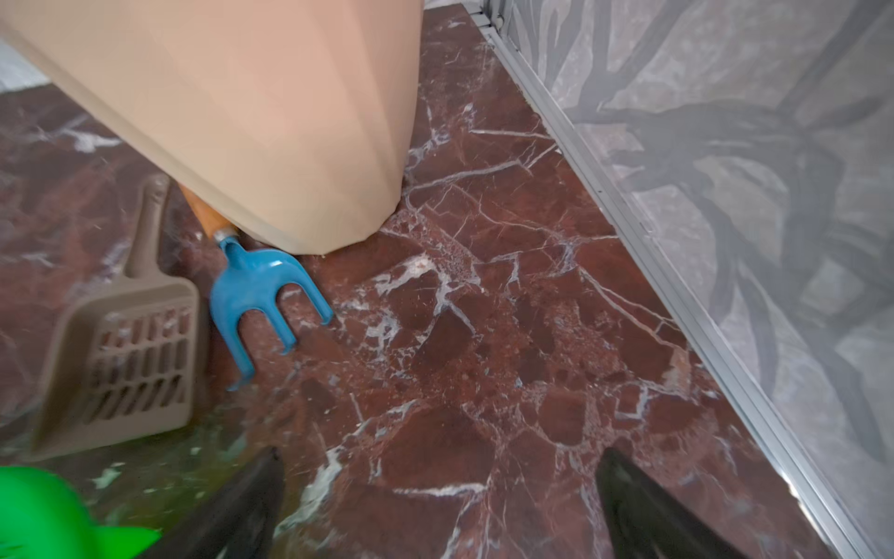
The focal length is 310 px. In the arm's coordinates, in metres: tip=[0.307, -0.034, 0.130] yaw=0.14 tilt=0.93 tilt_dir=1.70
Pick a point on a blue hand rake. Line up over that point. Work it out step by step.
Blue hand rake: pixel (261, 299)
Where the gripper would land: (436, 455)
Offset right in the picture ≈ -0.134 m
Offset up in the picture ≈ 0.098 m
Picture right, in the arm's axes = (cos(yaw), sin(yaw)) = (cos(0.14), sin(0.14)) = (0.990, 0.140)
Picture up, in the arm's axes = (-sin(yaw), cos(yaw)) = (-0.140, 0.990)
Move = offset right × picture right + offset up × picture up = -0.134 × (0.990, 0.140) + 0.098 × (-0.140, 0.990) = (-0.146, 0.078) m
Target = tip + move = (0.307, -0.034) + (-0.146, 0.078) = (0.161, 0.044) m
Length of the move = √((-0.146)² + 0.078²) = 0.166 m
Lined up before the move (within 0.02 m)? 0.166 ≥ 0.02, so no
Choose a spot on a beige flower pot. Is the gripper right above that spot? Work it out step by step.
Beige flower pot: pixel (252, 121)
Where the gripper would land: (436, 455)
Offset right in the picture ≈ -0.079 m
Offset up in the picture ≈ 0.116 m
Picture right, in the arm's axes = (cos(yaw), sin(yaw)) = (cos(0.14), sin(0.14)) = (0.990, 0.140)
Picture up, in the arm's axes = (-sin(yaw), cos(yaw)) = (-0.140, 0.990)
Move = offset right × picture right + offset up × picture up = -0.079 × (0.990, 0.140) + 0.116 × (-0.140, 0.990) = (-0.094, 0.104) m
Target = tip + move = (0.307, -0.034) + (-0.094, 0.104) = (0.213, 0.070) m
Length of the move = √((-0.094)² + 0.104²) = 0.140 m
Lined up (within 0.02 m)? 0.140 ≥ 0.02, so no
